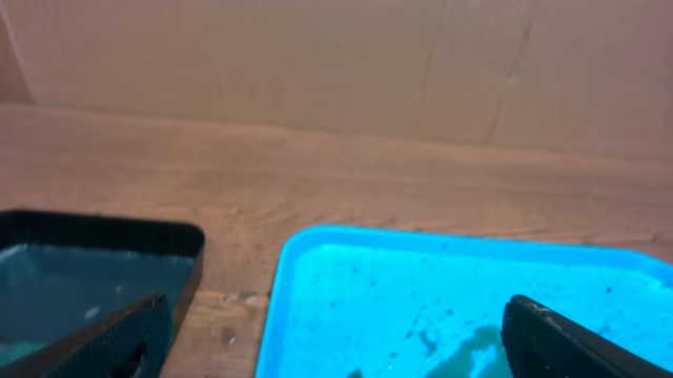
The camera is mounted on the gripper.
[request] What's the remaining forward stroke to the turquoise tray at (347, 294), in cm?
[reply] around 15.6 centimeters
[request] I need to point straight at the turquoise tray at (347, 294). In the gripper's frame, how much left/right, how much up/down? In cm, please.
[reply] right 0.9 centimeters, then down 14.0 centimeters
